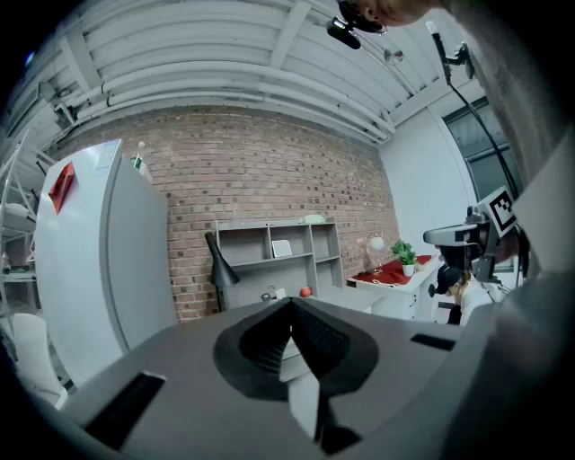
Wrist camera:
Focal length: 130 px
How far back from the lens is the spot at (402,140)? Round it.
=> ~60 inches
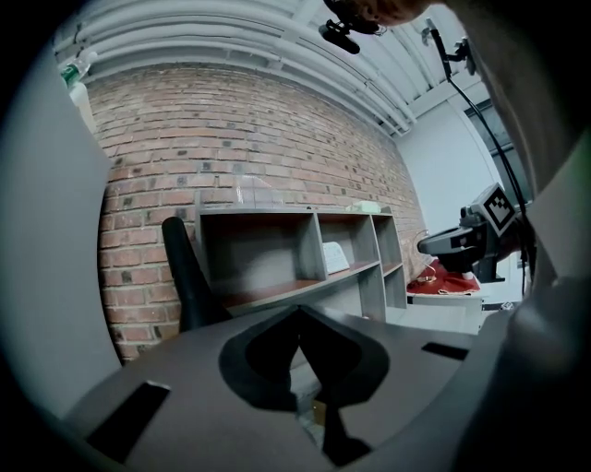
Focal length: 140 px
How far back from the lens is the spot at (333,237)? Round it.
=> ~24 inches
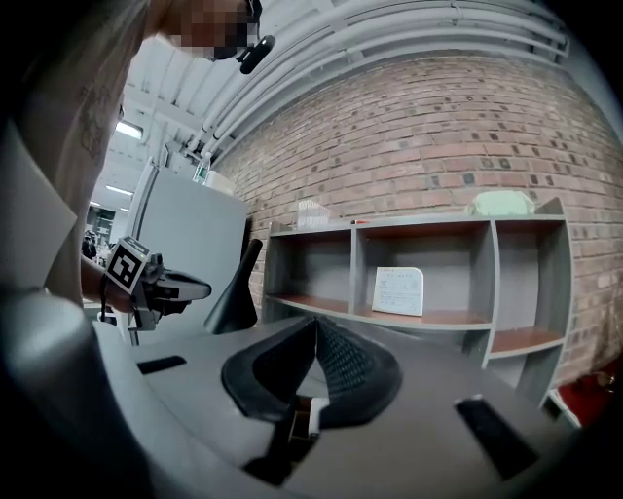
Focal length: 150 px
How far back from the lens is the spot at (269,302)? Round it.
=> ~19 inches
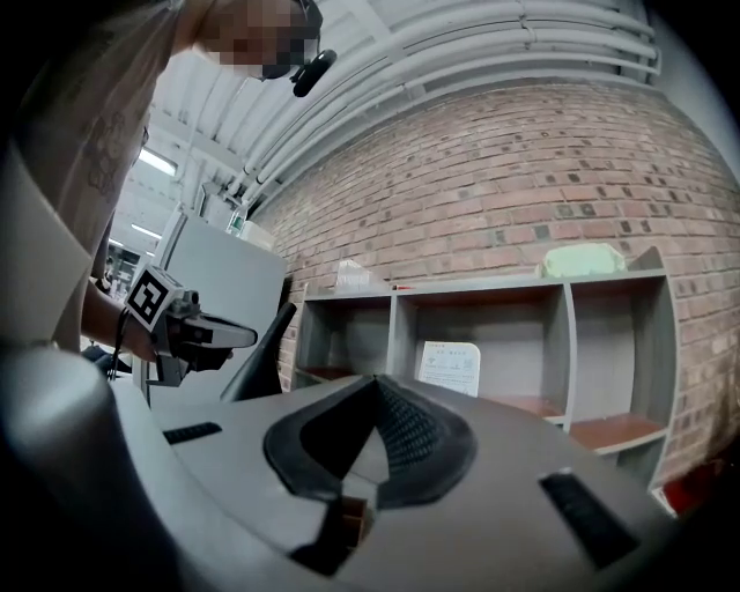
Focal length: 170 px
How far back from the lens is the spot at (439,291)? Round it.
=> ~12 inches
